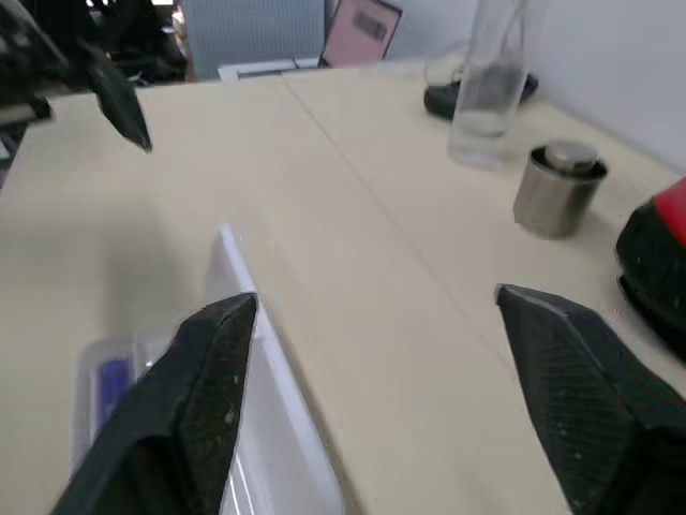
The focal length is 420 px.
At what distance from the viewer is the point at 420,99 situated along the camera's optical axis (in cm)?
68.8

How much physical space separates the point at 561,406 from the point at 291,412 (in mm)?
139

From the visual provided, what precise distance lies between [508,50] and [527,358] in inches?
17.87

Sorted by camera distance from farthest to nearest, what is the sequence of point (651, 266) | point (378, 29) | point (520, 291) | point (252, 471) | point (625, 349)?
point (378, 29)
point (651, 266)
point (252, 471)
point (520, 291)
point (625, 349)

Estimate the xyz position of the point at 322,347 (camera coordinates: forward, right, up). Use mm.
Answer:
(305, -12, -63)

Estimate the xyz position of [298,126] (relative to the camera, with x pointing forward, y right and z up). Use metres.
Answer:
(0.598, -0.057, 0.191)

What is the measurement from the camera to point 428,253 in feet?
1.308

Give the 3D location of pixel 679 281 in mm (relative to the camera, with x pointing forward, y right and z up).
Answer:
(305, 249, -16)

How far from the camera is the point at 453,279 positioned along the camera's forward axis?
375mm

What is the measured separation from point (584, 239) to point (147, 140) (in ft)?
1.341

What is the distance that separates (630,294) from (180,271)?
1.263ft

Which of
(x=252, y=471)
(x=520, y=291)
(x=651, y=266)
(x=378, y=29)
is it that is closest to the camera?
(x=520, y=291)

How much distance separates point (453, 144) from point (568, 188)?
7.05 inches

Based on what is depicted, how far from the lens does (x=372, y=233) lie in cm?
41.9

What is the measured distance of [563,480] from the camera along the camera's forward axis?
0.073m

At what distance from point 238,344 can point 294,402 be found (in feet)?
0.387

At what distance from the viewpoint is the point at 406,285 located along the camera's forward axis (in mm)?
365

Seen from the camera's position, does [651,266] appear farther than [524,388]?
Yes

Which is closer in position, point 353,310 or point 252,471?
point 252,471

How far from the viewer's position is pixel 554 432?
7.6cm

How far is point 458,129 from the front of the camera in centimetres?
52.4

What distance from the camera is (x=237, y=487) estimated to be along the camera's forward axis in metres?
0.232
